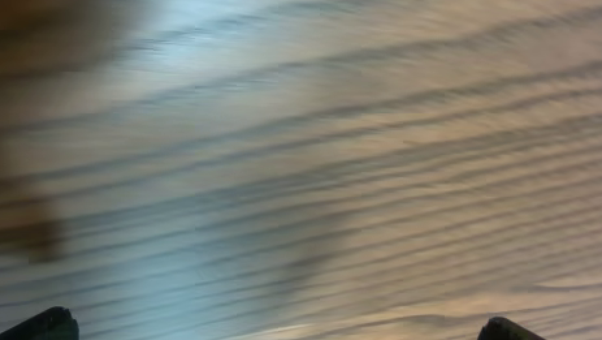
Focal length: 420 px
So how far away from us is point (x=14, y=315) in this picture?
10.7 centimetres.
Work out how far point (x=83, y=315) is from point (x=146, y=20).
8.2 centimetres.
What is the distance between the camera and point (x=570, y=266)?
21.2 centimetres.
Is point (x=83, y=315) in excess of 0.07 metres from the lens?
Yes.
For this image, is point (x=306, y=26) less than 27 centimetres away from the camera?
Yes.
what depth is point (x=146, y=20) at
9.5 centimetres.
